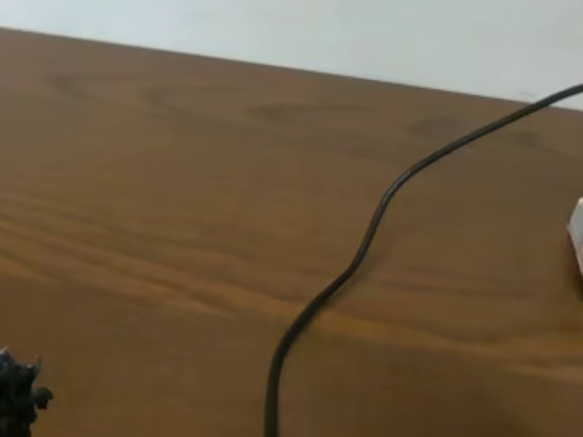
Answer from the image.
The camera depth at the point at (488, 188) is 44.7 cm.
For the point at (576, 15) versus the point at (157, 218), closer to the camera is the point at (157, 218).
The Euclidean distance from the point at (157, 218) to the point at (576, 15) measures 41.4 cm.
The point at (529, 205) and the point at (511, 125) differ in depth, and the closer of them is the point at (529, 205).
The camera depth at the point at (185, 382) is 29.6 cm.
A straight line from the point at (423, 346) to the point at (488, 188) would be 17.4 cm long.
The point at (423, 346) is at a depth of 32.0 cm.
